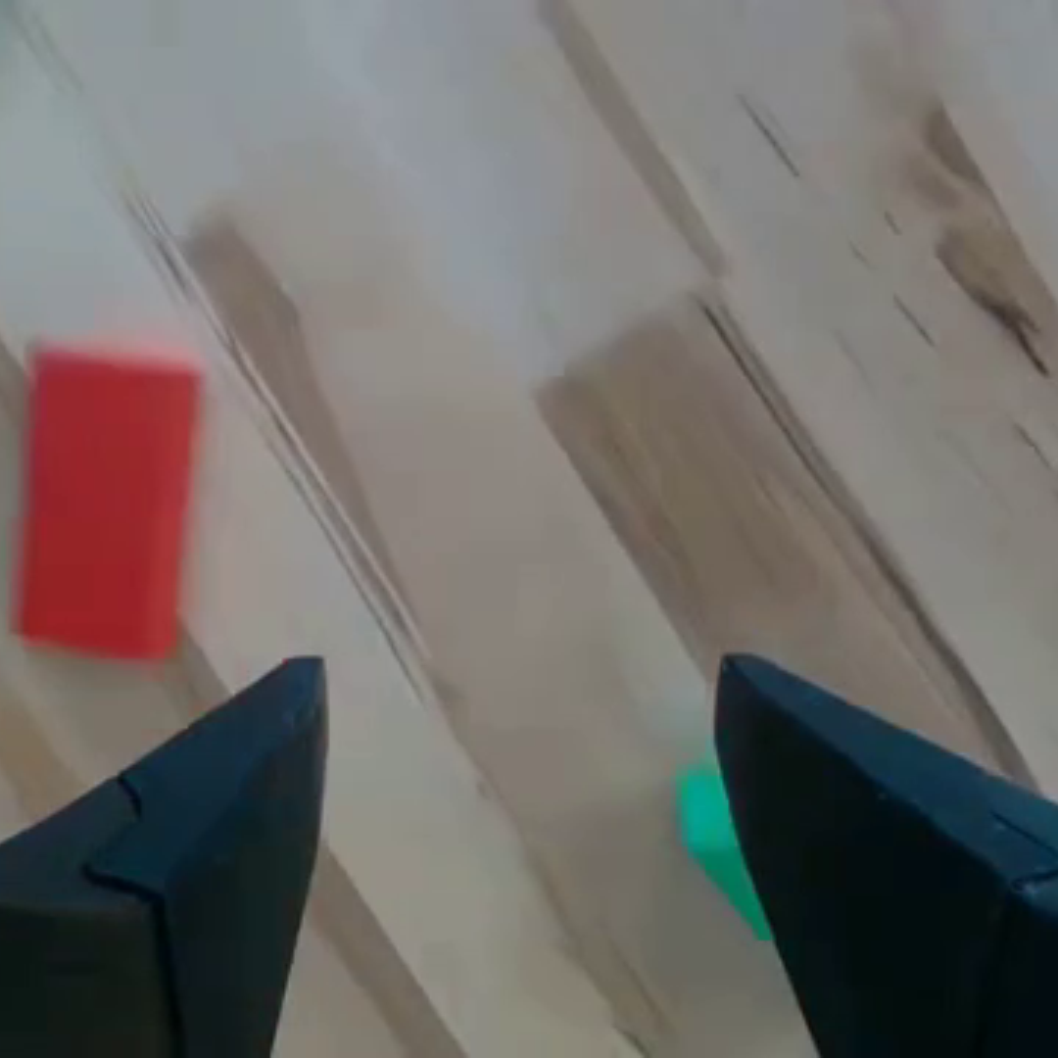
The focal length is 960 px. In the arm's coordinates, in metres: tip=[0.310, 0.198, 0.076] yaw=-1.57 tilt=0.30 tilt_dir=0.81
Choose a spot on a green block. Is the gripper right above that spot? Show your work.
Green block: pixel (712, 847)
Where the gripper would land: (588, 562)
Gap right in the picture ~ 0.027 m
Gap up in the picture ~ -0.054 m
Picture right, in the arm's axes = (cos(yaw), sin(yaw)) = (cos(-1.57), sin(-1.57)) = (0.001, -1.000)
Picture up, in the arm's axes = (-sin(yaw), cos(yaw)) = (1.000, 0.001)
Move = gap right * picture right + gap up * picture up = 0.027 * (0.001, -1.000) + (-0.054) * (1.000, 0.001) = (-0.054, -0.027) m
New position = tip + move = (0.310, 0.198) + (-0.054, -0.027) = (0.256, 0.171) m
Distance to move = sqrt((-0.054)**2 + (-0.027)**2) = 0.060 m
Lined up (within 0.02 m)? 0.060 >= 0.02, so no
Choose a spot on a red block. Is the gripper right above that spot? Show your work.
Red block: pixel (113, 395)
Where the gripper would land: (588, 562)
Gap right in the picture ~ -0.089 m
Gap up in the picture ~ 0.033 m
Picture right, in the arm's axes = (cos(yaw), sin(yaw)) = (cos(-1.57), sin(-1.57)) = (0.001, -1.000)
Picture up, in the arm's axes = (-sin(yaw), cos(yaw)) = (1.000, 0.001)
Move = gap right * picture right + gap up * picture up = -0.089 * (0.001, -1.000) + 0.033 * (1.000, 0.001) = (0.033, 0.089) m
New position = tip + move = (0.310, 0.198) + (0.033, 0.089) = (0.343, 0.287) m
Distance to move = sqrt(0.033**2 + 0.089**2) = 0.095 m
Lined up (within 0.02 m)? 0.095 >= 0.02, so no
